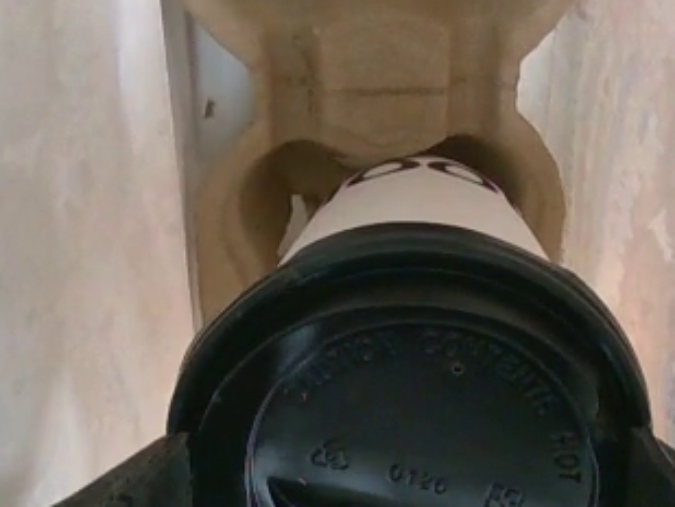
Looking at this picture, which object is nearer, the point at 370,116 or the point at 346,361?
the point at 346,361

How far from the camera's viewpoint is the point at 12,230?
0.156 metres

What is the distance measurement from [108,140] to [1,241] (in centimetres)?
4.9

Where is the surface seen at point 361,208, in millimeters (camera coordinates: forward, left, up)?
(166, -5, 8)

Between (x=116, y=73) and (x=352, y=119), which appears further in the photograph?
(x=352, y=119)

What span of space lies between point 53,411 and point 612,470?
0.106 meters

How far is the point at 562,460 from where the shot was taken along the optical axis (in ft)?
0.418

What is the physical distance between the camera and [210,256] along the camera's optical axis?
246 mm

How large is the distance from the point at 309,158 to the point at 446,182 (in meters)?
0.062

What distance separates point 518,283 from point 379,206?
42mm

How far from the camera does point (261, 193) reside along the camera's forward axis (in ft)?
0.783

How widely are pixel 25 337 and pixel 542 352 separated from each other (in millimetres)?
93

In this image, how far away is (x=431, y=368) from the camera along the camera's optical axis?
0.427ft

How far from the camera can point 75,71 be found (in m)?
0.179

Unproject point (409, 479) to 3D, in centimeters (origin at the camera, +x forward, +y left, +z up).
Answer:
(13.3, -1.1, -3.6)

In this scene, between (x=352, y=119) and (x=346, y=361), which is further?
(x=352, y=119)

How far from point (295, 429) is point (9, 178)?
0.067 metres

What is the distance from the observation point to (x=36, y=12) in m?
0.163

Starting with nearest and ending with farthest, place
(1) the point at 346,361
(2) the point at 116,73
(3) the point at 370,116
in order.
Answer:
1. (1) the point at 346,361
2. (2) the point at 116,73
3. (3) the point at 370,116

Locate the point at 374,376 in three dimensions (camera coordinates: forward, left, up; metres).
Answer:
(0.132, -0.006, -0.019)

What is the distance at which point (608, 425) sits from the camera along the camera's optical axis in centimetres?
12.9

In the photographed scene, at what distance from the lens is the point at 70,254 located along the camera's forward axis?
0.179 m

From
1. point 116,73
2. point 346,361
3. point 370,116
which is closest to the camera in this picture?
point 346,361
